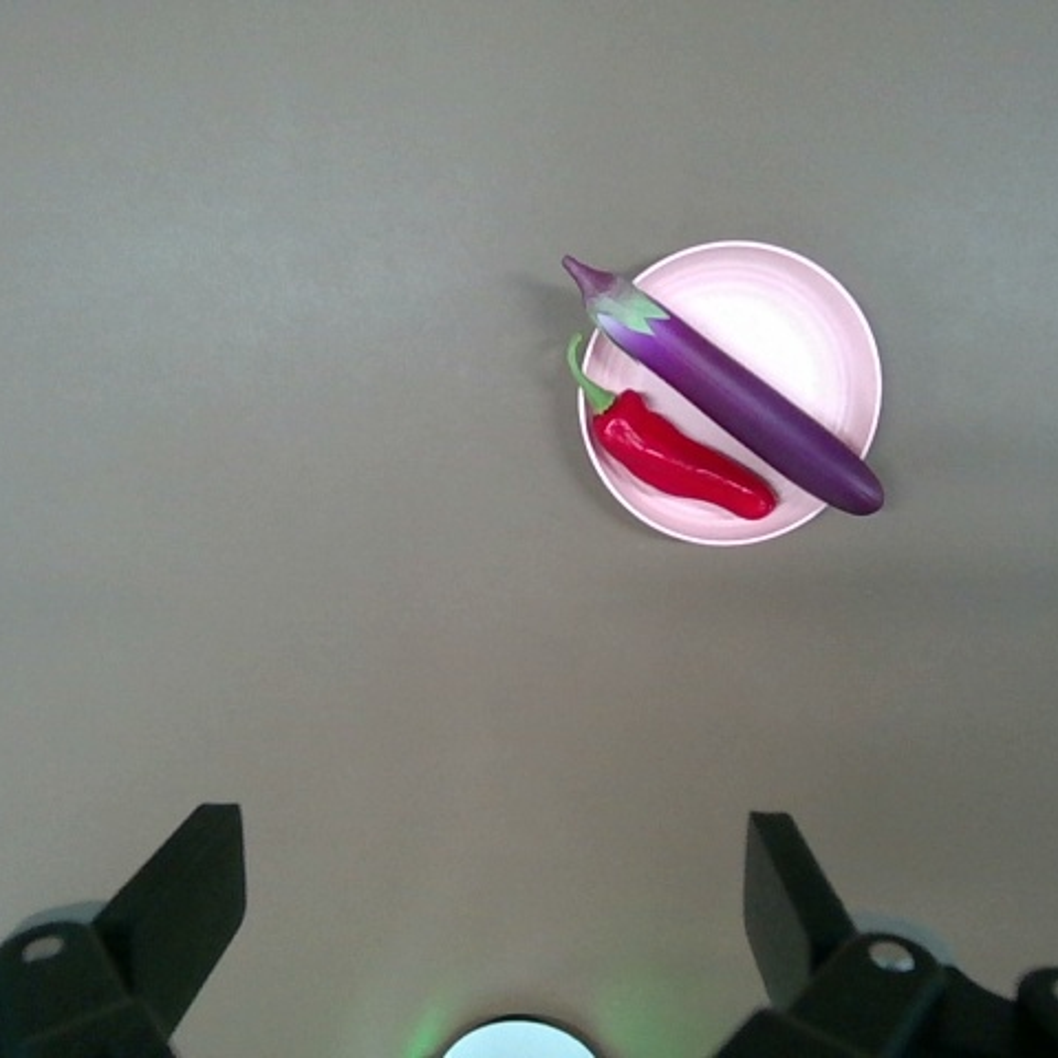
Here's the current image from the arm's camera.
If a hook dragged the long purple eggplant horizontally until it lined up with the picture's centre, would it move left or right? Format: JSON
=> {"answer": "left"}
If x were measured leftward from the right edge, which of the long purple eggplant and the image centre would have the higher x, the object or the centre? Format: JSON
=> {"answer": "the centre"}
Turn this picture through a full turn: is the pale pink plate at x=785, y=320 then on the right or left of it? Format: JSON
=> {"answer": "right"}
